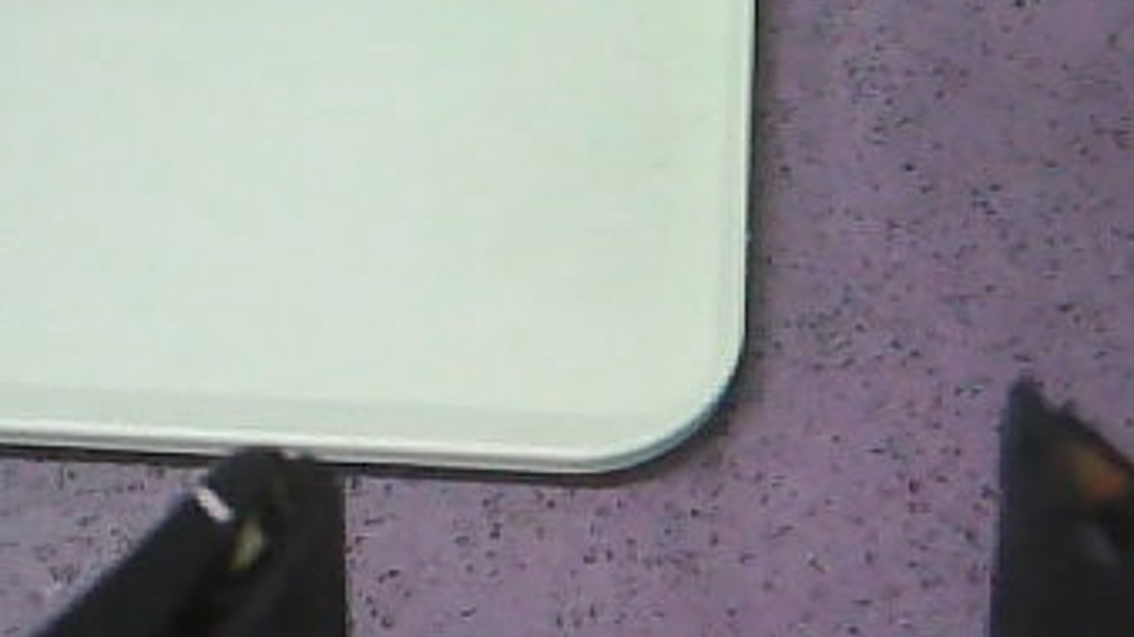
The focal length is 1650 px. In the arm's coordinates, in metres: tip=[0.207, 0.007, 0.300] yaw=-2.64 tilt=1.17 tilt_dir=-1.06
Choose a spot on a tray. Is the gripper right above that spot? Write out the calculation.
Tray: pixel (58, 75)
Going straight down, the gripper lands: below the image
Offset right in the image ≈ -0.154 m
Offset up in the image ≈ 0.244 m
Image right, in the arm's axes = (cos(yaw), sin(yaw)) = (cos(-2.64), sin(-2.64)) = (-0.877, -0.481)
Image up, in the arm's axes = (-sin(yaw), cos(yaw)) = (0.481, -0.877)
Move = offset right × image right + offset up × image up = -0.154 × (-0.877, -0.481) + 0.244 × (0.481, -0.877) = (0.252, -0.140) m
Target = tip + move = (0.207, 0.007) + (0.252, -0.140) = (0.459, -0.133) m
Length of the move = √(0.252² + (-0.140)²) = 0.288 m
Lined up (within 0.02 m)? 0.288 ≥ 0.02, so no
